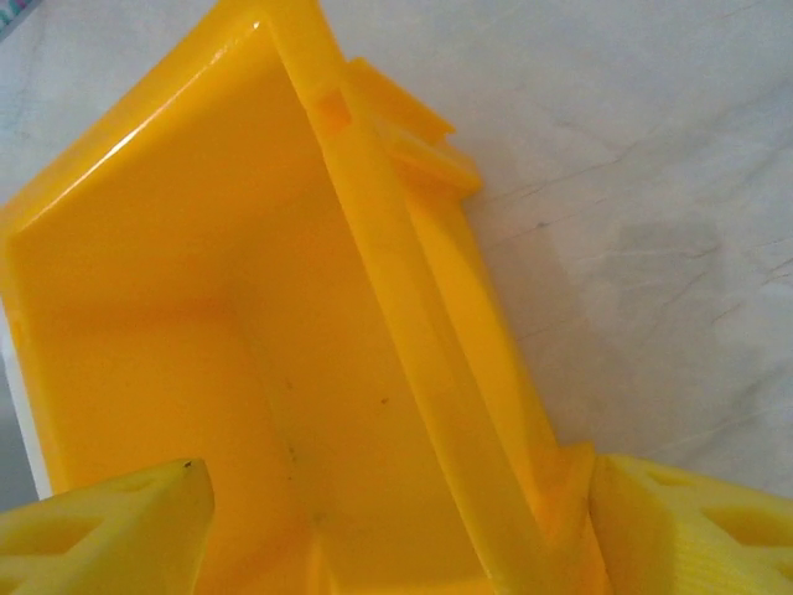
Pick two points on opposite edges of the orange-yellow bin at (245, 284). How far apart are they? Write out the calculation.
Physical span ≈ 13.5 cm
Edges: (43, 448), (482, 267)
Span in pixels = sqrt((482 - 43)^2 + (448 - 267)^2) = 475 px
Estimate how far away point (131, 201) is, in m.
0.133
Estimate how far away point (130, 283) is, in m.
0.161
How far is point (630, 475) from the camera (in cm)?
7.8
